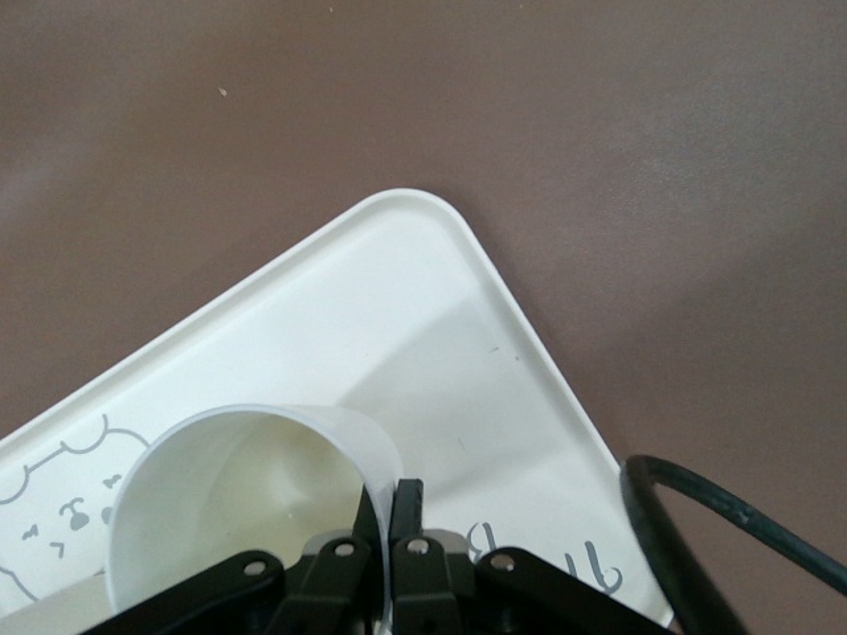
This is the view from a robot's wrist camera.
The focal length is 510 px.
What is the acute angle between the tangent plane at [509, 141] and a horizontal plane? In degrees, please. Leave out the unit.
0
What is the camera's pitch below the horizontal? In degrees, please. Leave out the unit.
83
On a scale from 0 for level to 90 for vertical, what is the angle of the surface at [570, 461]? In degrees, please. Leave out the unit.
0
